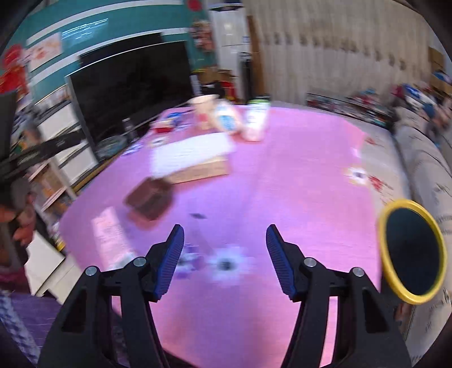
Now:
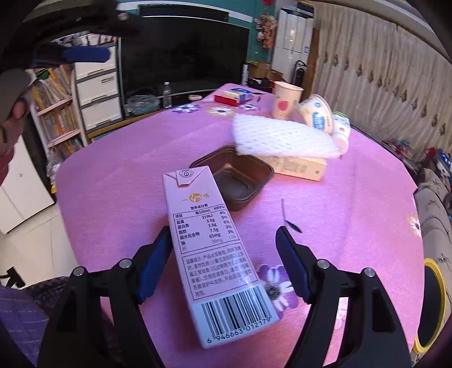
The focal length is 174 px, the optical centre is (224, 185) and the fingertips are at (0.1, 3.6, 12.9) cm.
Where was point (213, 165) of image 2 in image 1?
[142, 193]
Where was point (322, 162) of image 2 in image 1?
[217, 159]
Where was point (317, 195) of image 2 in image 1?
[223, 185]
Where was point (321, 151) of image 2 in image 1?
[215, 152]
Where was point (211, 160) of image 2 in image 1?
[137, 191]
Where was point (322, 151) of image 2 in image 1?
[215, 152]
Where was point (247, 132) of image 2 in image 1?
[158, 161]
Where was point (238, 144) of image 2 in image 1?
[153, 173]
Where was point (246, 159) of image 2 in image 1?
[161, 181]
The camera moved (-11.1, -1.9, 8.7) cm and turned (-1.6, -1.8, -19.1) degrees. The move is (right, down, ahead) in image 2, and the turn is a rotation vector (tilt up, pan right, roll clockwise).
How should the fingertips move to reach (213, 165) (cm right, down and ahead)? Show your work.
Match in image 1: (142, 193)
Lens distortion: too large to triangulate
Estimated depth ≈ 19.6 cm
Right of the camera = (x − centre x) × depth ÷ focal length = (213 − 224) × 19.6 ÷ 174 = -1.2 cm
Down from the camera = (y − centre y) × depth ÷ focal length = (165 − 185) × 19.6 ÷ 174 = -2.3 cm
From the fingertips = (right, down, depth) − fingertips = (-1.2, -2.3, 19.6) − (0.1, 3.6, 12.9) = (-1.3, -5.9, 6.7) cm
Between the fingers? no
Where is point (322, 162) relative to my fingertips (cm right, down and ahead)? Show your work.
Match in image 1: (217, 159)
Lens distortion: too large to triangulate
Estimated depth ≈ 20.1 cm
Right of the camera ≈ 12.9 cm
Down from the camera ≈ -3.0 cm
From the fingertips = (right, down, depth) − fingertips = (12.9, -3.0, 20.1) − (0.1, 3.6, 12.9) = (12.8, -6.6, 7.2) cm
Between the fingers? no
